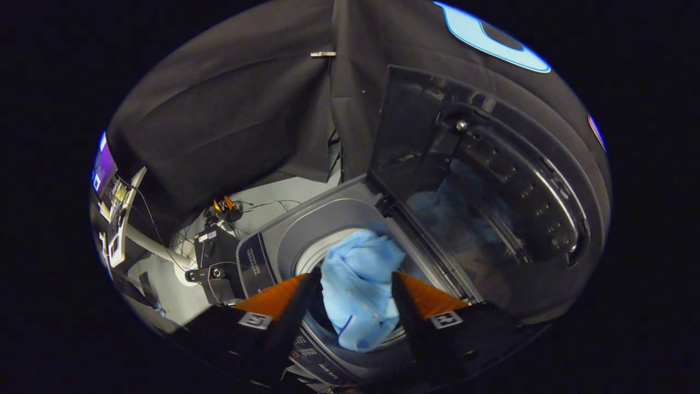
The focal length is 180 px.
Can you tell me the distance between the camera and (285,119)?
77.4 cm

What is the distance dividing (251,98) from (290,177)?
77.8 centimetres

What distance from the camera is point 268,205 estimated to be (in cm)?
117.6

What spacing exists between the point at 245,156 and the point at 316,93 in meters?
0.566

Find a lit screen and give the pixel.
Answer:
(103,167)

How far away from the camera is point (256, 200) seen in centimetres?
122.1

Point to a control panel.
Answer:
[254,264]

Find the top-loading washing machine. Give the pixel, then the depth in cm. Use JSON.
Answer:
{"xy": [306, 221], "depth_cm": 27.7}

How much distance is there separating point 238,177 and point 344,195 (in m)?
1.030

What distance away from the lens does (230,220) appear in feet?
3.344

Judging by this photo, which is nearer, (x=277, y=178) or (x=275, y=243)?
(x=275, y=243)

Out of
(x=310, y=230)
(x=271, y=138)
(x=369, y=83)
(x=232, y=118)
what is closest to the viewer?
(x=310, y=230)

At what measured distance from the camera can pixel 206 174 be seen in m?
0.800

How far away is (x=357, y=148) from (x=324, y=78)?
0.443 m

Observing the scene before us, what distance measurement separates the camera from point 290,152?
1011mm

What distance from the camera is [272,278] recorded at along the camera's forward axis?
0.718ft

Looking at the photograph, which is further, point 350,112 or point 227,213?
point 227,213

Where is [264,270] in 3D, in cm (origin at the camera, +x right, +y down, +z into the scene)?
(-13.4, 11.3, 22.6)

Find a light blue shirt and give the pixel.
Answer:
(358,290)

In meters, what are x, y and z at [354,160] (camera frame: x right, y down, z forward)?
(-0.002, -0.253, 0.867)

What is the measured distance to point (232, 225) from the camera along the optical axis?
103.6 centimetres
